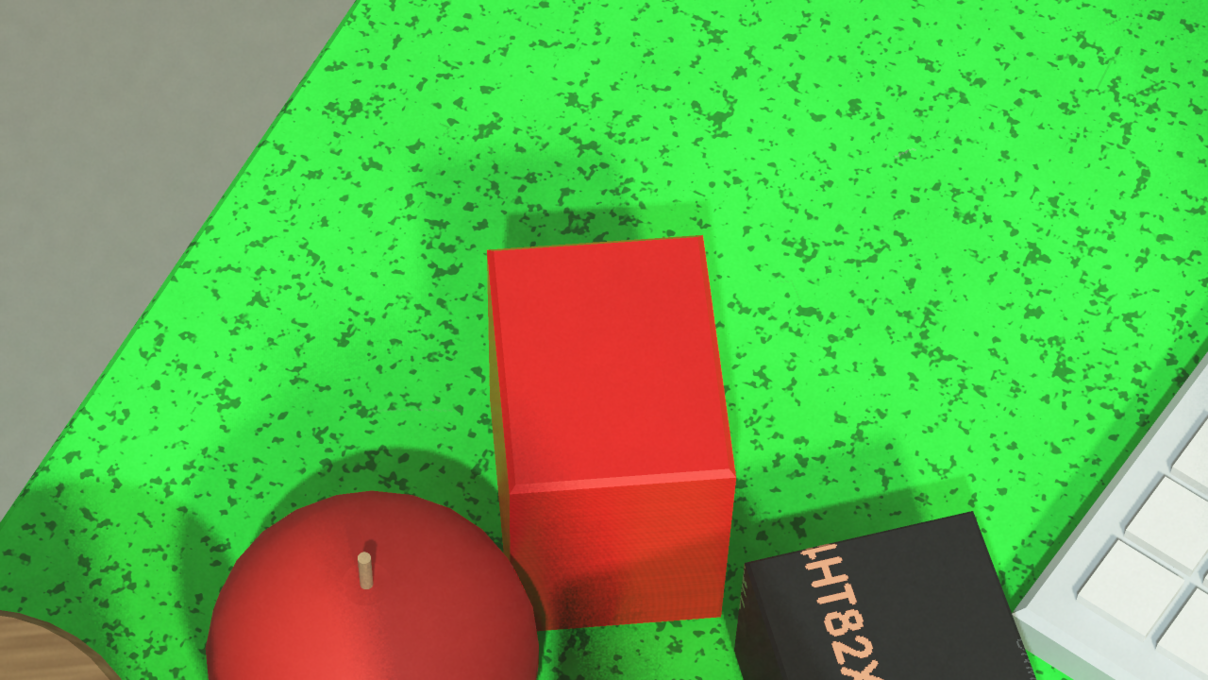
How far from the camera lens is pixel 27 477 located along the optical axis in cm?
168.7

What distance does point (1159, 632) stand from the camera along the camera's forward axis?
651 millimetres

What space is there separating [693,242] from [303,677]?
122 millimetres

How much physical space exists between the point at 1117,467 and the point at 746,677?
9.9 centimetres

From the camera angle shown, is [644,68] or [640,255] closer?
[640,255]

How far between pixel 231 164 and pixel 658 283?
46.68 inches

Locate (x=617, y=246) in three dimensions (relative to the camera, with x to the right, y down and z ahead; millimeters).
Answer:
(3, -19, 643)

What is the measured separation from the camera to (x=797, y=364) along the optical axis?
70.1 centimetres

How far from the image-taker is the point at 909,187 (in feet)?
2.385

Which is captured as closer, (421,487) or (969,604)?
(969,604)

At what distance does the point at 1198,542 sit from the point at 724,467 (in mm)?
111

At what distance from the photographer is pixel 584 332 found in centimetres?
63.2

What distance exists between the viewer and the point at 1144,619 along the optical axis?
649 mm

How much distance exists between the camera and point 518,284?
637 millimetres

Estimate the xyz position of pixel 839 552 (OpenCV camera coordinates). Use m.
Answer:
(0.047, 0.042, 0.630)

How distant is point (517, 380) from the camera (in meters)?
0.625

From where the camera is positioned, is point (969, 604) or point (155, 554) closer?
point (969, 604)

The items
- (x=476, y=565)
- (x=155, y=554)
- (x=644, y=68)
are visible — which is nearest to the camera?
(x=476, y=565)

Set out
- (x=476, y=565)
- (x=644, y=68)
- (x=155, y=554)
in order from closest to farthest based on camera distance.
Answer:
(x=476, y=565), (x=155, y=554), (x=644, y=68)

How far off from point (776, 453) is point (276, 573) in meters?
0.131

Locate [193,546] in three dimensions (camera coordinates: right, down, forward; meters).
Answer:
(-0.087, 0.044, 0.673)

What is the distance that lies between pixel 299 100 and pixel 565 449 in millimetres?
156

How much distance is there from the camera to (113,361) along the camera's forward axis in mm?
698
